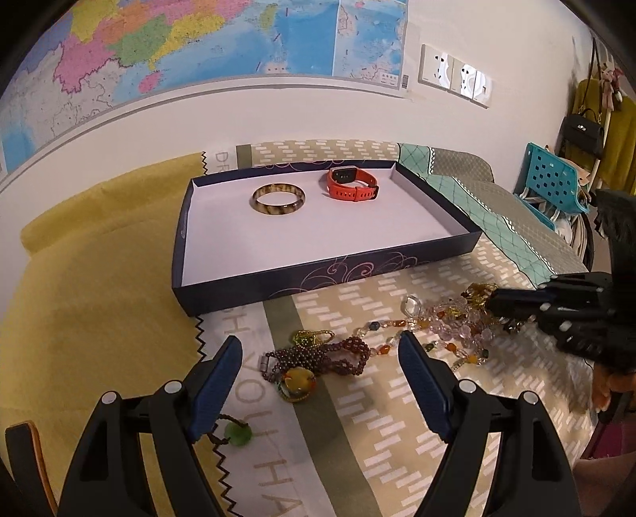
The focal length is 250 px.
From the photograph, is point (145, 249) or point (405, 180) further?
point (405, 180)

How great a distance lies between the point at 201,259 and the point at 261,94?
26.6 centimetres

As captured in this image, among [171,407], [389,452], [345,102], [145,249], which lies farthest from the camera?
[345,102]

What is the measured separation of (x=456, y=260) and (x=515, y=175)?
2.455 feet

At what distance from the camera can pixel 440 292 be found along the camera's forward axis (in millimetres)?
196

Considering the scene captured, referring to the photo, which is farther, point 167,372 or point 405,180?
point 405,180

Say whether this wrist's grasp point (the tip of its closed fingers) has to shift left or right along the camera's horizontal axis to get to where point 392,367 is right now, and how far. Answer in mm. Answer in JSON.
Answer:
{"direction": "right", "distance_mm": 48}

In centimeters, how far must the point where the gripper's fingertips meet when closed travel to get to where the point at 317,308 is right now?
4.8

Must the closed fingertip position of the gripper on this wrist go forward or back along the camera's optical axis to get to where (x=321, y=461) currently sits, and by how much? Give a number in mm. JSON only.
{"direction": "back", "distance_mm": 27}

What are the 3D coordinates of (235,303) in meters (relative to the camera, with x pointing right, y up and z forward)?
(-0.060, -0.020, 0.168)

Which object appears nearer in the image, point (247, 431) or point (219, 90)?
point (247, 431)

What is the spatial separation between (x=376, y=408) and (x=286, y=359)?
0.063 metres

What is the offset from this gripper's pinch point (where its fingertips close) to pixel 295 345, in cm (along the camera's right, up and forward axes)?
(-1.5, -1.1, 2.4)

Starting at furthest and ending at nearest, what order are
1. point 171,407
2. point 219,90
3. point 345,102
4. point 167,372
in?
point 345,102 > point 219,90 > point 167,372 > point 171,407

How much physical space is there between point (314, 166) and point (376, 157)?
0.157m

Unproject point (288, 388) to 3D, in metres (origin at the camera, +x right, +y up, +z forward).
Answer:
(-0.017, -0.064, 0.126)

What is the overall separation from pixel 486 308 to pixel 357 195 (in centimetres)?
19.1

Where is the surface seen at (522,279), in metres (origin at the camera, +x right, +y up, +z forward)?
(0.243, -0.005, 0.216)

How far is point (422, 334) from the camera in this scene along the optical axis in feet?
0.543

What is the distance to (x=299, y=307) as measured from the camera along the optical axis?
177 mm

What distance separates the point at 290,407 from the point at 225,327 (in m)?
0.071

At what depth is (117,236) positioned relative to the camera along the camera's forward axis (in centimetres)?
22.3

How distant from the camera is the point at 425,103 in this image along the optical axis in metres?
0.363

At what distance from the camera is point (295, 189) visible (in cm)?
28.3

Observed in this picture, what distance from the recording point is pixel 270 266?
0.659 ft

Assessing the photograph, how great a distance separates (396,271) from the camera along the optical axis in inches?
8.32

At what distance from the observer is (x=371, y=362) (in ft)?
0.488
